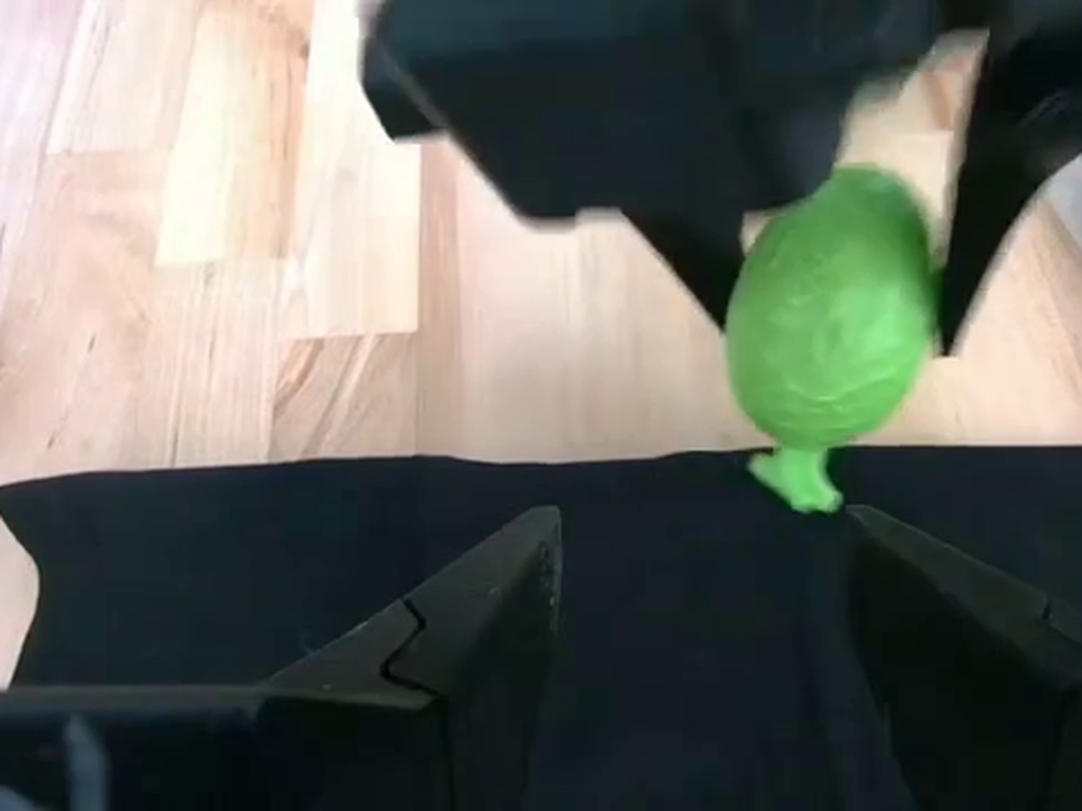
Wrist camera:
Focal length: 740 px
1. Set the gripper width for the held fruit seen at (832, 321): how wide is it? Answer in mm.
47 millimetres
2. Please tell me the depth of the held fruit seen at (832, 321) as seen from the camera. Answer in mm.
158 millimetres
